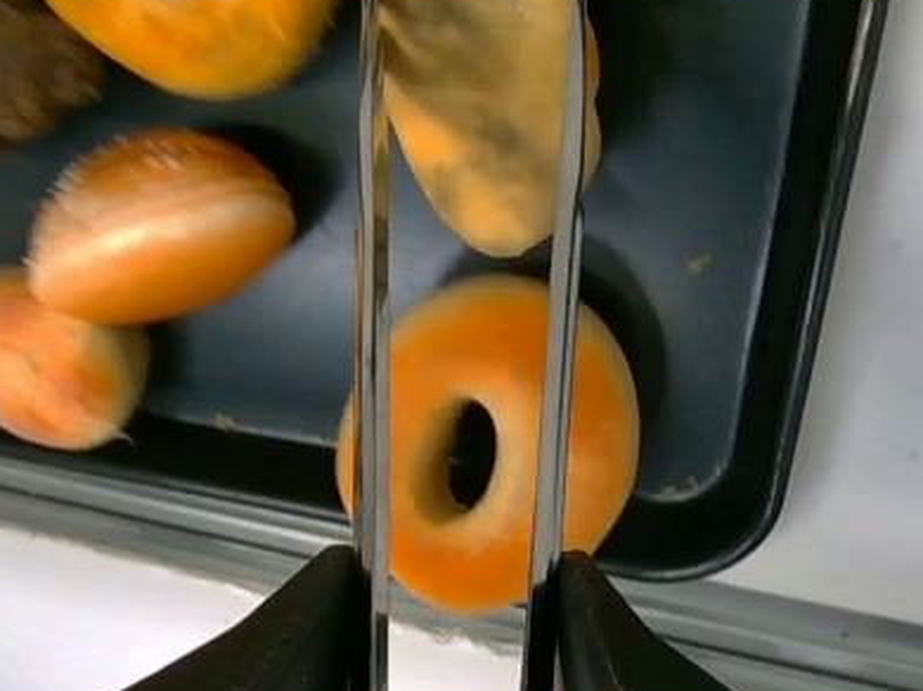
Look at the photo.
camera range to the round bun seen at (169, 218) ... 24.2cm.
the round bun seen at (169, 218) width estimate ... 7.2cm.
